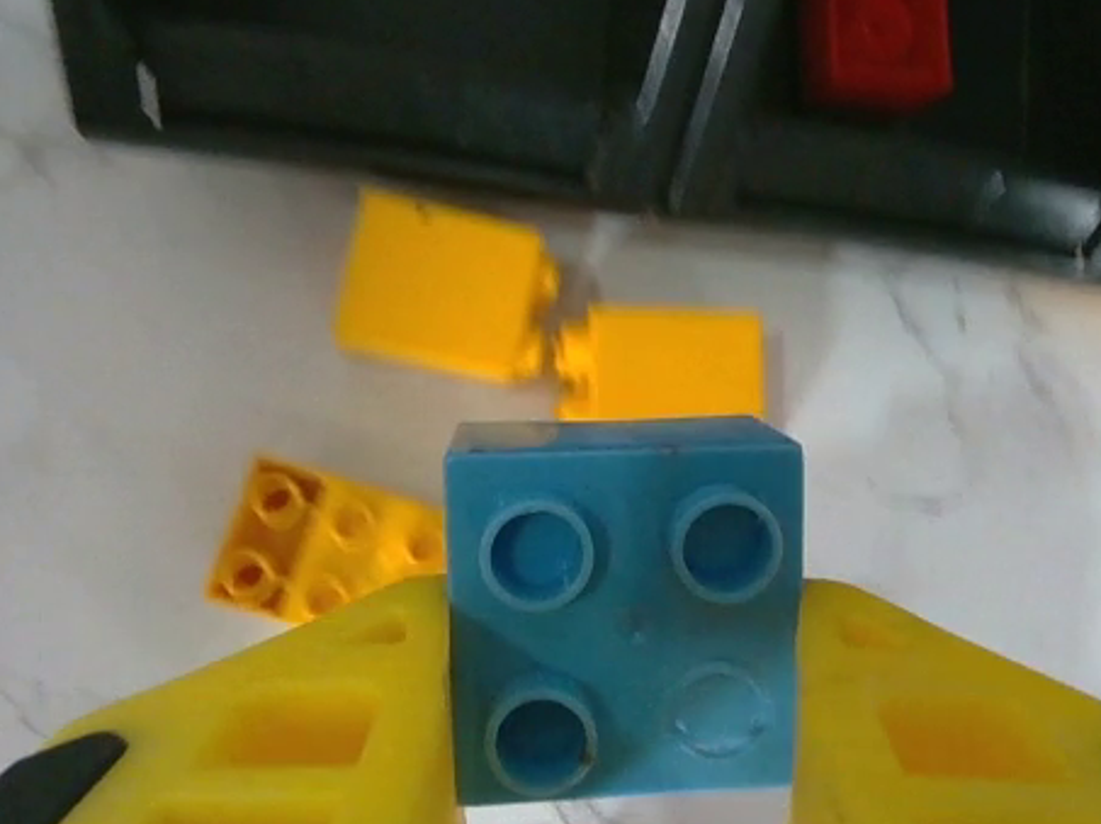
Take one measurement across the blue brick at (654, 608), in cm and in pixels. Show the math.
Actual size ~ 3.0 cm
Edges: (453, 616), (798, 604)
Size in pixels = sqrt((798 - 453)**2 + (616 - 604)**2) = 345 px
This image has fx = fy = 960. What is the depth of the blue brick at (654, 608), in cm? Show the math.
Distance from the camera = focal length * actual size / size in pixels = 960 * 3.0 / 345 = 8.3 cm
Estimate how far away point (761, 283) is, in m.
0.25
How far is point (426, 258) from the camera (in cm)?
19.8
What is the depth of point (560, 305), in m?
0.23
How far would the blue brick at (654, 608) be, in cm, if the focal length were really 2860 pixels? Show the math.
Distance from the camera = focal length * actual size / size in pixels = 2860 * 3.0 / 345 = 24.9 cm
